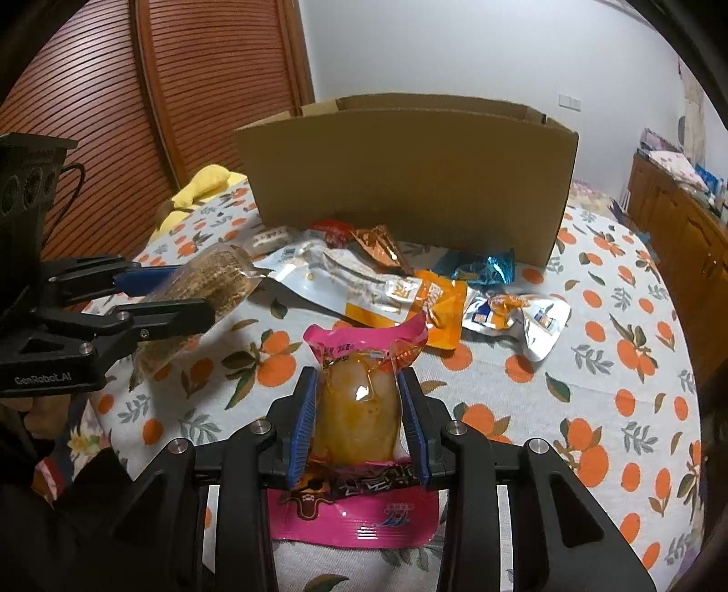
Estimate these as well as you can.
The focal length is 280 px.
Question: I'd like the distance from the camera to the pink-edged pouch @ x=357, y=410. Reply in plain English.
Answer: The camera sees the pink-edged pouch @ x=357, y=410 at a depth of 9.9 cm.

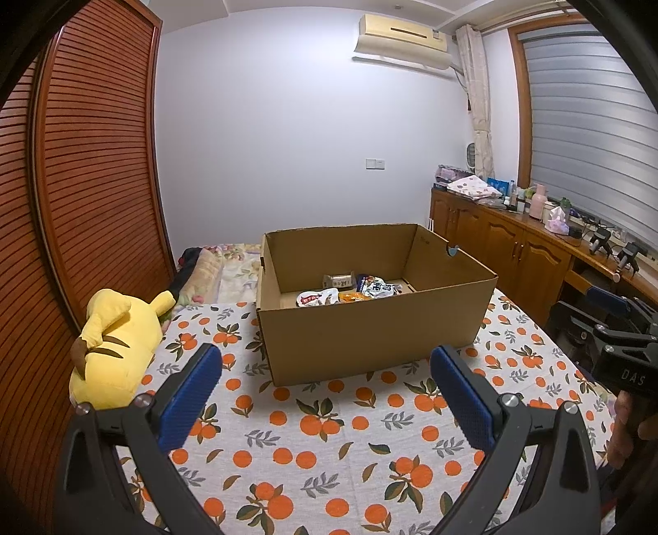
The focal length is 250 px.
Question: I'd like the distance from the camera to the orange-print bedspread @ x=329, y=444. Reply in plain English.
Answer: The camera sees the orange-print bedspread @ x=329, y=444 at a depth of 22.2 cm.

